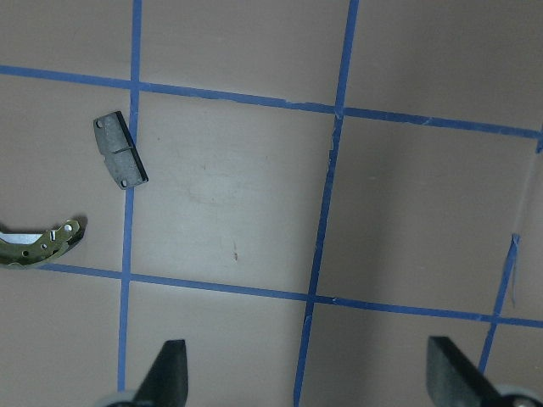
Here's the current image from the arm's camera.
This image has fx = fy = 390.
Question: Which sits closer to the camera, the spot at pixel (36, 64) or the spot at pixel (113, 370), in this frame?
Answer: the spot at pixel (36, 64)

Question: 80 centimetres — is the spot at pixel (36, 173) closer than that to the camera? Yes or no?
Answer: yes

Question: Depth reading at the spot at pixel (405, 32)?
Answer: 44.0 centimetres

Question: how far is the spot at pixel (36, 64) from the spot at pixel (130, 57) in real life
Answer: 11.0 centimetres

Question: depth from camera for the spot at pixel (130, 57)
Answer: 45.0 centimetres

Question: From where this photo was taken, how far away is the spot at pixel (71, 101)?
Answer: 46.1 centimetres

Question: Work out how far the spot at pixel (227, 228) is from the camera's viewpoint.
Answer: 49.0 centimetres

